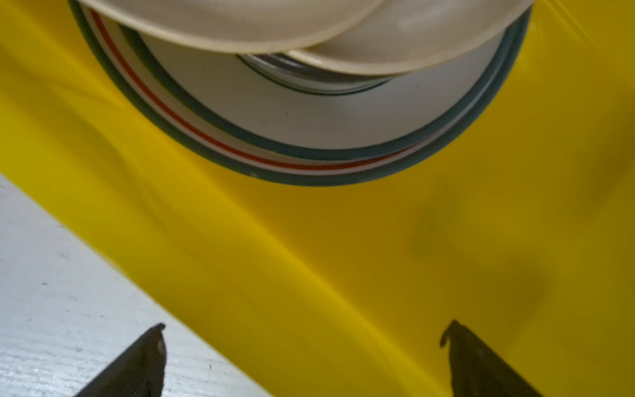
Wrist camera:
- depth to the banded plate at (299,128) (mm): 120
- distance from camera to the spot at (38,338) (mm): 153
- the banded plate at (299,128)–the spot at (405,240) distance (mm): 93
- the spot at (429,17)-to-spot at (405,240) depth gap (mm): 63
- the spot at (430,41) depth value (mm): 109
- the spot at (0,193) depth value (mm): 145
